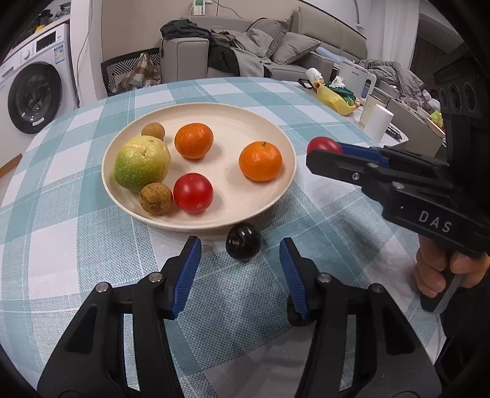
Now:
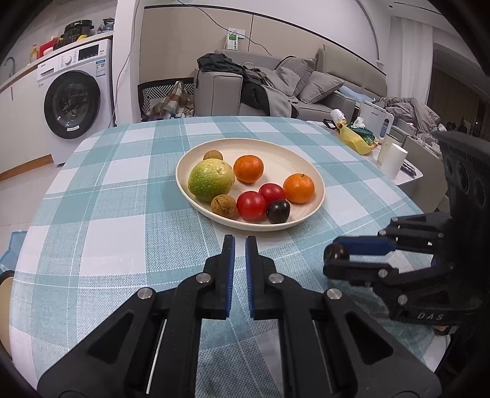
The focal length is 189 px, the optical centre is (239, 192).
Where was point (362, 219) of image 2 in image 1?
[347, 197]
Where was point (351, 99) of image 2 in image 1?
[328, 60]
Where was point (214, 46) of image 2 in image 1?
[179, 13]
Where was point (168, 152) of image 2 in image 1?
[110, 132]
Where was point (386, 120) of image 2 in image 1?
[368, 81]
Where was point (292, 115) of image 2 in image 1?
[265, 77]
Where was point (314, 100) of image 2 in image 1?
[288, 61]
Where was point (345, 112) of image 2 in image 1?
[322, 72]
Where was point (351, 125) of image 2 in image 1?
[329, 85]
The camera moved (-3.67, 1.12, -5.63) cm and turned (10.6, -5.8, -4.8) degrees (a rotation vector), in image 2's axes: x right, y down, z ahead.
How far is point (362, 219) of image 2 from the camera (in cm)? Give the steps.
Match in image 1: (347, 197)
Lens distortion: too large to triangulate
Estimated depth: about 22.8 cm
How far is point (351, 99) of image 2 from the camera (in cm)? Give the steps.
Match in image 1: (328, 60)
Lens distortion: too large to triangulate
Estimated depth: about 135.1 cm
